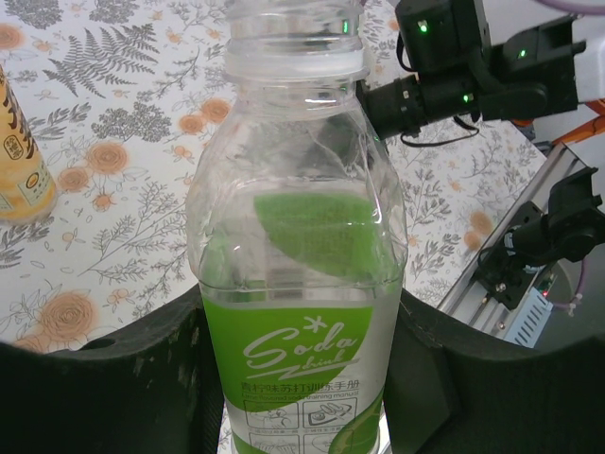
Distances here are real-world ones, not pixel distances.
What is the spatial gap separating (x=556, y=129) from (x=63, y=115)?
0.819 m

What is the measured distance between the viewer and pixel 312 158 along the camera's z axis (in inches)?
3.27

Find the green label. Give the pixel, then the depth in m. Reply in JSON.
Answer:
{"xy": [298, 246], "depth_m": 0.082}

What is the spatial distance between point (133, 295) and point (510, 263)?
0.485 m

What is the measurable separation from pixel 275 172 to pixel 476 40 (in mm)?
324

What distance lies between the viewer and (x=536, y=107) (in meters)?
0.321

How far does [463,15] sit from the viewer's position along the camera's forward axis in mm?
311

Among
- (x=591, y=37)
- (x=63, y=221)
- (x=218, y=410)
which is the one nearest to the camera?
(x=218, y=410)

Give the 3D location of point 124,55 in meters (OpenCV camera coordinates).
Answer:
(-0.222, -0.219, 0.466)

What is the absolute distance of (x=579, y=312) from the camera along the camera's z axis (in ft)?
1.784

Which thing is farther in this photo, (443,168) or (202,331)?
(443,168)

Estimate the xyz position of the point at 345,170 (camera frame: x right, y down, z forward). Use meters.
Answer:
(0.010, -0.013, 0.084)

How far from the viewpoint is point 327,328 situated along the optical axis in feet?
0.289

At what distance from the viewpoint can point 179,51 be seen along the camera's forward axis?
497mm

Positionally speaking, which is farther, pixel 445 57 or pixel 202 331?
pixel 445 57

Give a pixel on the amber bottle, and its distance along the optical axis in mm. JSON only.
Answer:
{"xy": [17, 152], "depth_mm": 273}

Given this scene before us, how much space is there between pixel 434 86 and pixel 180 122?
0.962ft

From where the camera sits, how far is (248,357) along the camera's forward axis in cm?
9.3

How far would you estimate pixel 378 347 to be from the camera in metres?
0.096
